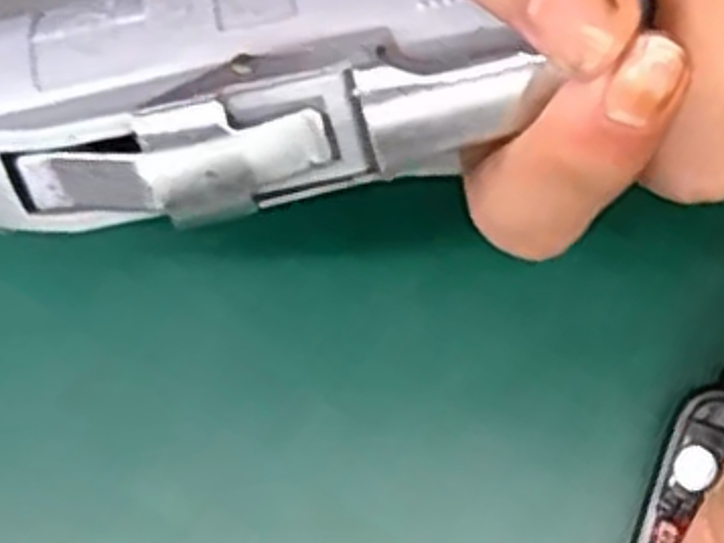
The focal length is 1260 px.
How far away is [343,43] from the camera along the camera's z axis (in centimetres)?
19.0

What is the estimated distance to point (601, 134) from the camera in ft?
0.570

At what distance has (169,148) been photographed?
18.7cm

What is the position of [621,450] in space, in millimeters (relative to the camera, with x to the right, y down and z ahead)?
(47, 33, 231)

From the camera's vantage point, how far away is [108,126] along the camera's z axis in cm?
18.7

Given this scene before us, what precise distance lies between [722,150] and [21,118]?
10.3 cm

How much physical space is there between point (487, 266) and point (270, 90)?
75 mm

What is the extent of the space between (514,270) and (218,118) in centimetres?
7.9

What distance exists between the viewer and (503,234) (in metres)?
0.197

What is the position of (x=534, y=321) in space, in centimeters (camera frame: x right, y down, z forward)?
(3.3, 0.9, 24.1)

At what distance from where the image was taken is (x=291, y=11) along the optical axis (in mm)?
194

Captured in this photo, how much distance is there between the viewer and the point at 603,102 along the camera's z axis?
172 millimetres

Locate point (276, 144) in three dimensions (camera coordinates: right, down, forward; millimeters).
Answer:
(-12, -19, 188)

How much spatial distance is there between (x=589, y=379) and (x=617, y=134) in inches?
2.91

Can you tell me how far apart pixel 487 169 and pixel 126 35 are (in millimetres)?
57

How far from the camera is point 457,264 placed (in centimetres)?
24.5

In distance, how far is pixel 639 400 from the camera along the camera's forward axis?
233 mm
